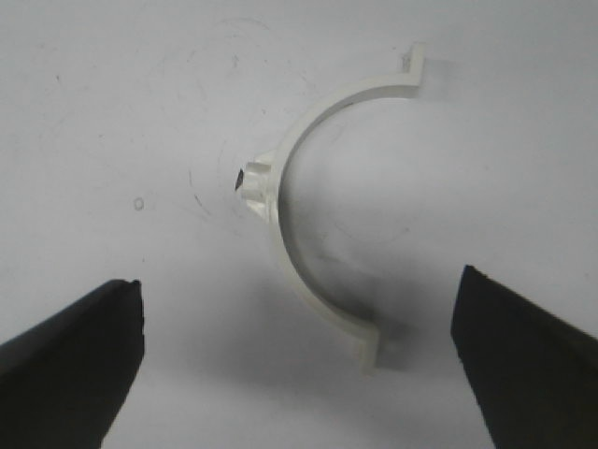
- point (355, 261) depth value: 22.3 centimeters.
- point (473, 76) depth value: 22.8 centimeters.
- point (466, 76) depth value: 22.8 centimeters.
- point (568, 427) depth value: 7.1 centimeters.
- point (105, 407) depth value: 8.6 centimeters.
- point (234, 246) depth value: 22.5 centimeters.
